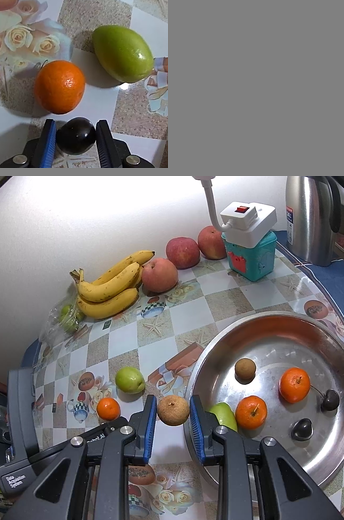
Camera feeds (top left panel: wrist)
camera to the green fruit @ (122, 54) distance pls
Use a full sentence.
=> In camera coordinates, the green fruit @ (122, 54) has a depth of 127 mm.
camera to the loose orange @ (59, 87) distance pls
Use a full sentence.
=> In camera coordinates, the loose orange @ (59, 87) has a depth of 113 mm.
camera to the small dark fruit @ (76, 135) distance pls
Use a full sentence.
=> In camera coordinates, the small dark fruit @ (76, 135) has a depth of 114 mm.
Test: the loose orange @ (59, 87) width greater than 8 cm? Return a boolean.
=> False
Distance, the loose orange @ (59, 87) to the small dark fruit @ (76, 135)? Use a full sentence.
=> The real-world distance between the loose orange @ (59, 87) and the small dark fruit @ (76, 135) is approximately 33 mm.
